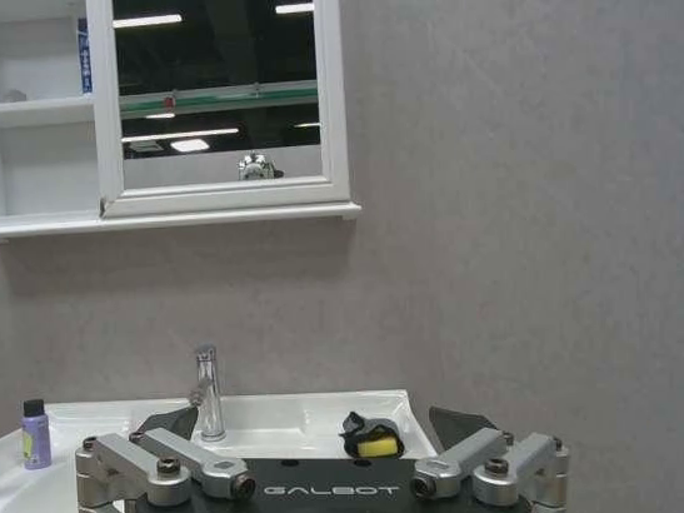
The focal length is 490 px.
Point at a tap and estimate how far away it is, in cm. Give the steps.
Pixel: (205, 380)
Endpoints: (199, 346), (210, 441)
Apparent span = sqrt((210 - 199)**2 + (441 - 346)**2) = 96 px
Actual span ~ 19.6 cm
Depth = focal length * actual span / apparent span = 490 * 19.6 / 96 = 100.0 cm
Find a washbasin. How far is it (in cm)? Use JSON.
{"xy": [255, 437], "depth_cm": 99.8}
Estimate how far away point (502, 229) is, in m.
1.013
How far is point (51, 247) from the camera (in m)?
1.068
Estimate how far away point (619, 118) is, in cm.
98.0
